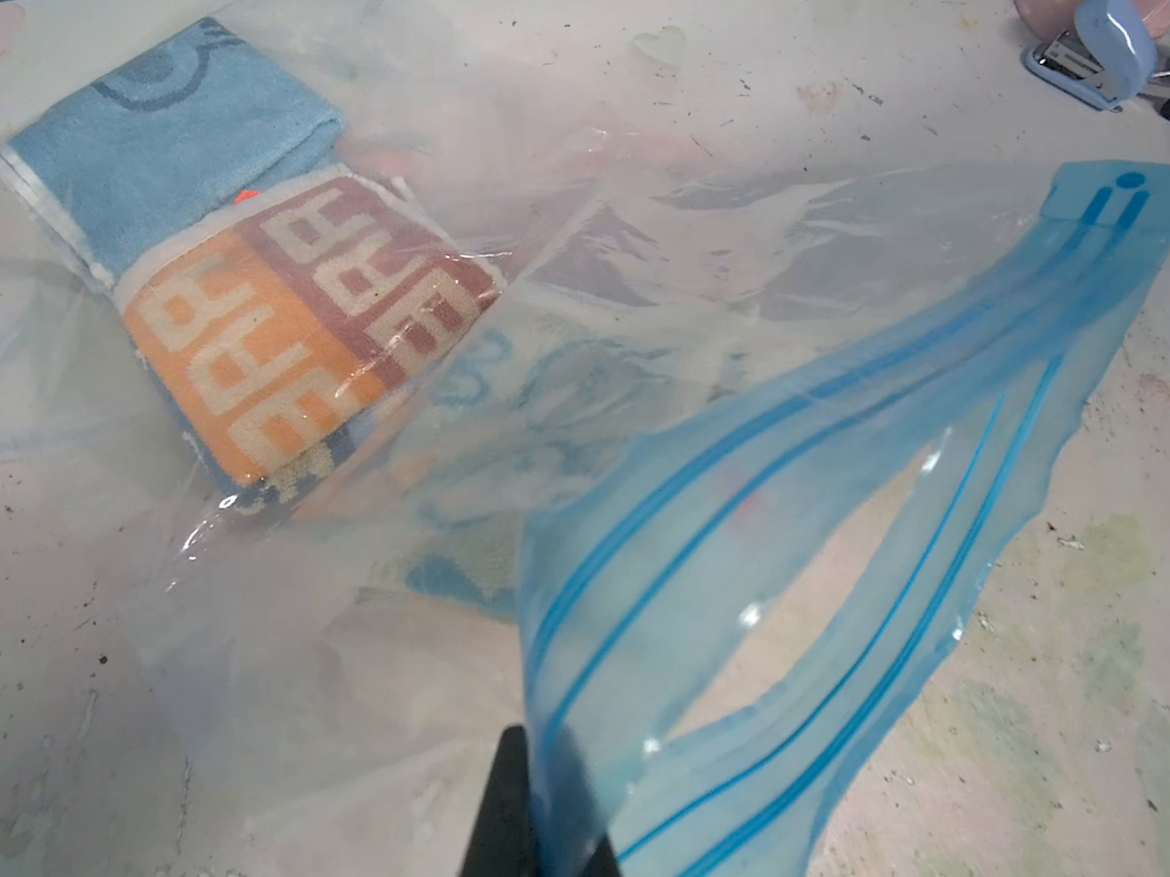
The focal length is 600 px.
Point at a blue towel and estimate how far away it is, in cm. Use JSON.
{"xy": [196, 124], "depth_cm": 32.5}
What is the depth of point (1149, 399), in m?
0.301
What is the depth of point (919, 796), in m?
0.234
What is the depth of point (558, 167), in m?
0.336
